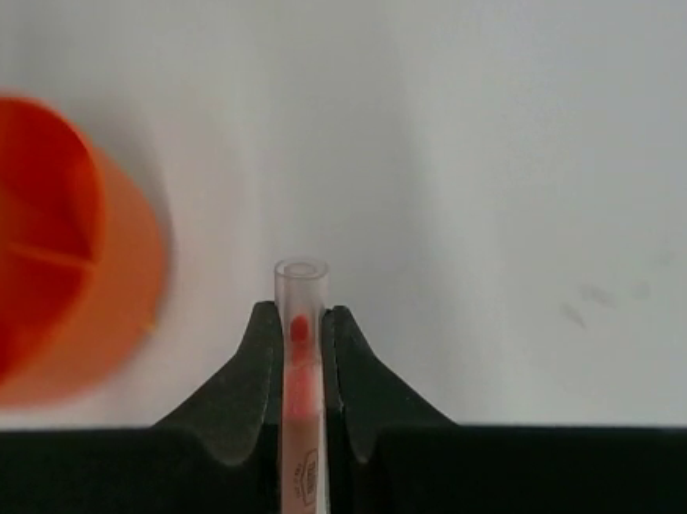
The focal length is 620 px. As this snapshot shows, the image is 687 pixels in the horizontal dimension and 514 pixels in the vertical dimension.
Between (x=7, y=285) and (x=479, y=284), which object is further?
(x=479, y=284)

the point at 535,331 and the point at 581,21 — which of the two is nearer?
the point at 535,331

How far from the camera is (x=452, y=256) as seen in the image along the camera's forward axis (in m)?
0.343

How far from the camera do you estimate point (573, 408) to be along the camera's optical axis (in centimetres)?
31.5

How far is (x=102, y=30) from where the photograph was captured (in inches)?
16.19

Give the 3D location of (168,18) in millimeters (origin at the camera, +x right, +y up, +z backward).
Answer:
(-119, 163, -409)

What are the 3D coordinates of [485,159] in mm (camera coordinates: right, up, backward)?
(81, 57, -357)

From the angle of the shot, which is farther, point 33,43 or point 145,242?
point 33,43

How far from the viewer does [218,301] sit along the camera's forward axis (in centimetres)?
34.7

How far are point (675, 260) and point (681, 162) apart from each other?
5.8 centimetres

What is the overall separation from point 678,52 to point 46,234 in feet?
1.210

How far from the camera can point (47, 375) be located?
0.262 metres

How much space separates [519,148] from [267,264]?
0.523 feet

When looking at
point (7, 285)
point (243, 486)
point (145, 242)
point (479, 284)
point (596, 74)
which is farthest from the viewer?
point (596, 74)

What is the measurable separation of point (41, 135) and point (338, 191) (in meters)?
0.162

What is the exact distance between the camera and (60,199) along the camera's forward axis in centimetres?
33.7

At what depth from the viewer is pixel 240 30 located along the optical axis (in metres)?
0.399

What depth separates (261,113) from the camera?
379 mm

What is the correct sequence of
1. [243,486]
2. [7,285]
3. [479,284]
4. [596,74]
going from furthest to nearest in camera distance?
[596,74] → [479,284] → [7,285] → [243,486]

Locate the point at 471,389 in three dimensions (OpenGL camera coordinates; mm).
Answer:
(65, -68, -322)

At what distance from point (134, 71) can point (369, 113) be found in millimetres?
161

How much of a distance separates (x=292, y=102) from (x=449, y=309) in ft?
0.520

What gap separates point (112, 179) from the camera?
11.40 inches
